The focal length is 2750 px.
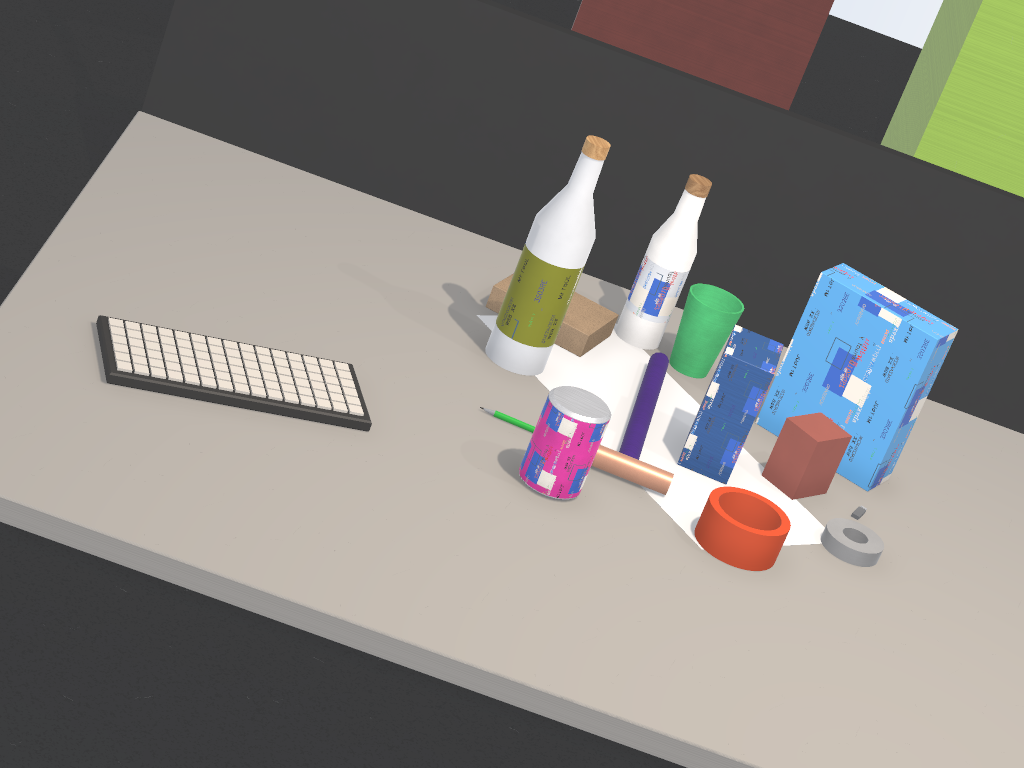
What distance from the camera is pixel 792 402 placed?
11.105ft

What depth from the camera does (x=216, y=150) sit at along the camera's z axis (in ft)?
11.780

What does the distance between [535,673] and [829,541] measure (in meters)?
0.571

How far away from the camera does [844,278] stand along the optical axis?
10.929 ft

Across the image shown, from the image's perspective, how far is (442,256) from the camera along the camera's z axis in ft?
11.612

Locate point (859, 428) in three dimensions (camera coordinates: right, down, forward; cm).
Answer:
(42.3, 5.4, 334.3)

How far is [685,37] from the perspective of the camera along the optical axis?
588.3 cm

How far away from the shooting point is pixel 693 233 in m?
3.442

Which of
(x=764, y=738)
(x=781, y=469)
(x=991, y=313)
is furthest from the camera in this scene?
(x=991, y=313)

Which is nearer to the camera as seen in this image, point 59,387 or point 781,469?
point 59,387

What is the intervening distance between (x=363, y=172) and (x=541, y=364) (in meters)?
0.549

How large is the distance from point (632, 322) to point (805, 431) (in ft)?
1.108

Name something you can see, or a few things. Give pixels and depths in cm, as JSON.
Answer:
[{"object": "block", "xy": [806, 455], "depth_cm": 324.6}]

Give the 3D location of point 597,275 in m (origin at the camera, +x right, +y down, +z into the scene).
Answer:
(0.117, -0.149, 3.767)

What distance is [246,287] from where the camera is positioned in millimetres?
3271

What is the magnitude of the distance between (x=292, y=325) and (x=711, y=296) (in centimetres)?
57.6

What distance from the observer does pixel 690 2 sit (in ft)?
19.190
